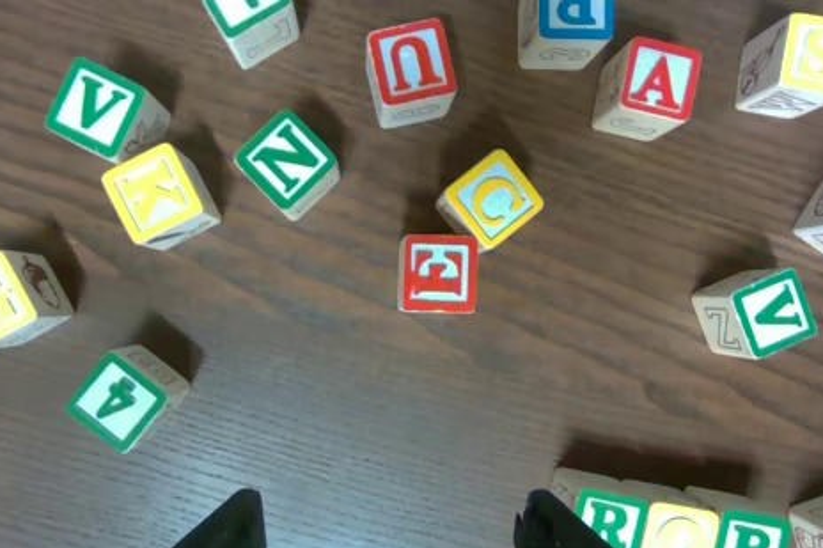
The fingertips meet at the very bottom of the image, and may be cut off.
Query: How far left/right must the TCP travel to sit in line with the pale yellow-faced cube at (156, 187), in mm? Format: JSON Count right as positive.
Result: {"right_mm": -88}
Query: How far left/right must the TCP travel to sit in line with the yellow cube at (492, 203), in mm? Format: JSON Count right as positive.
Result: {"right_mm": 41}
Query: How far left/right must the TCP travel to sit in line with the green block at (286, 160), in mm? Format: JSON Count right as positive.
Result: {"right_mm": -38}
